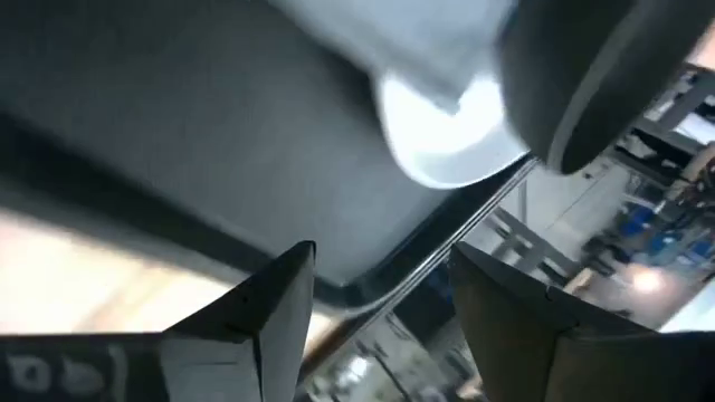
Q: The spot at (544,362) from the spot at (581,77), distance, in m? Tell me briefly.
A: 0.138m
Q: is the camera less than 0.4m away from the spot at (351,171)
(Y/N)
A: Y
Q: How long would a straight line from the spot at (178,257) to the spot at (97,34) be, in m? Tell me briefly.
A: My estimate is 0.099m.
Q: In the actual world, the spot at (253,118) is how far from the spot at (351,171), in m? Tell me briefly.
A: Estimated: 0.082m.
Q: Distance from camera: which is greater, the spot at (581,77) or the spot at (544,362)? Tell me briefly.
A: Farther: the spot at (581,77)
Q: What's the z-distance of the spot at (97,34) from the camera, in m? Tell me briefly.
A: It's 0.114m away.
